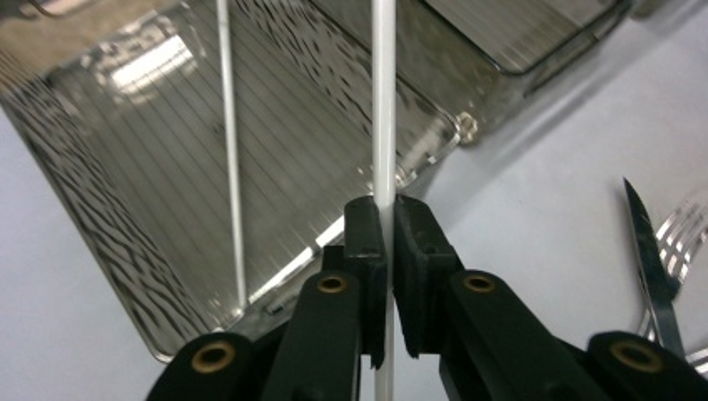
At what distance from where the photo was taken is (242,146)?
245mm

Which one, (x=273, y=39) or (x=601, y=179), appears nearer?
(x=601, y=179)

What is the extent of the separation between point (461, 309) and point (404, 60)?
206mm

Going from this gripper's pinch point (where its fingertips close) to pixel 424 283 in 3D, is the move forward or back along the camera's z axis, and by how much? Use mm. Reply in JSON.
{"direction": "back", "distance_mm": 41}

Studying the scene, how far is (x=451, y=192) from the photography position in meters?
0.235

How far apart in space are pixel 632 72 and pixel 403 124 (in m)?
0.203

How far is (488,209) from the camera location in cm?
23.0

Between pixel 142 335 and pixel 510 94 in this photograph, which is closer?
pixel 142 335

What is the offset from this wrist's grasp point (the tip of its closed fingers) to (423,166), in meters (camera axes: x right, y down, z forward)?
(0.020, -0.023, 0.044)

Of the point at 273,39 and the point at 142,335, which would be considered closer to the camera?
the point at 142,335

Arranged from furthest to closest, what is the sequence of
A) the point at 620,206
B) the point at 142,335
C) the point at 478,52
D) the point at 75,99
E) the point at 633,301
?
the point at 75,99 → the point at 620,206 → the point at 633,301 → the point at 478,52 → the point at 142,335

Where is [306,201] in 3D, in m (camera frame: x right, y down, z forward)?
(-0.030, 0.000, 0.230)

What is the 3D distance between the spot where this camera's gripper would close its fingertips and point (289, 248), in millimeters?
118

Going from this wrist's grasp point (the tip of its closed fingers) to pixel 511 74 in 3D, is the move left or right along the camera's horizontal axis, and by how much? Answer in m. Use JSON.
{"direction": "right", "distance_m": 0.067}

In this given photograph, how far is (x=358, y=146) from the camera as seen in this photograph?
245mm

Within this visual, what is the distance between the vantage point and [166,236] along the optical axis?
222 millimetres

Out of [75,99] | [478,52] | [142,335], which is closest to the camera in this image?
[142,335]

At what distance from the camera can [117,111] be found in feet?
0.839

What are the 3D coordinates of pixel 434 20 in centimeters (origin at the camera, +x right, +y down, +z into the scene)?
(4.3, -9.6, 19.2)

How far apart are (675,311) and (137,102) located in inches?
14.54

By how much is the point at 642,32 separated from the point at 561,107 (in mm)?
105

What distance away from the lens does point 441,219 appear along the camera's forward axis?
0.228 metres

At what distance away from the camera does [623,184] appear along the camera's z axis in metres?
0.236

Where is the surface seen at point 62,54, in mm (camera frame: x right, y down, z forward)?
(-217, -109, 268)

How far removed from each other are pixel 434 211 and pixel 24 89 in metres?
0.254

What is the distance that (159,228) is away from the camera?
0.224m

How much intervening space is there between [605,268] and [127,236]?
0.270 meters
